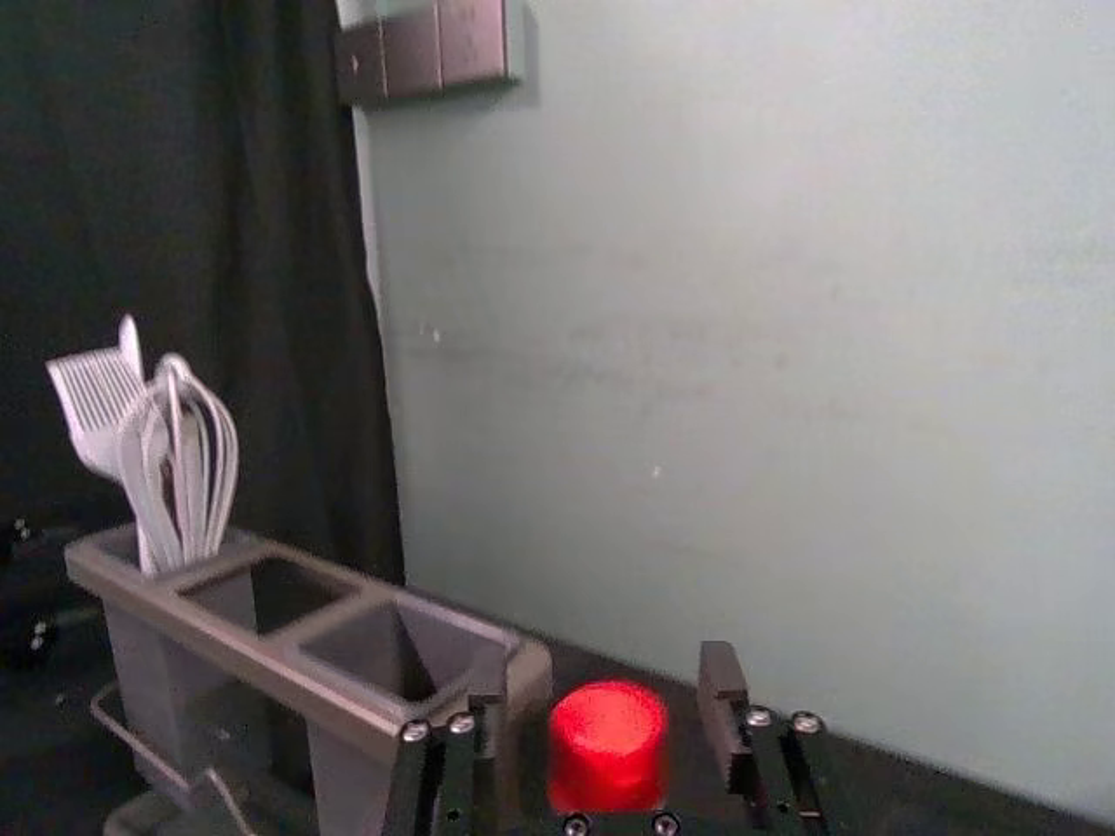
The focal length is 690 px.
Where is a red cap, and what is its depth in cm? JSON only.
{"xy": [608, 751], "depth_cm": 17.0}
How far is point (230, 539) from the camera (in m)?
0.313
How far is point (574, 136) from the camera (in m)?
0.751
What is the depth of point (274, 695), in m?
0.224
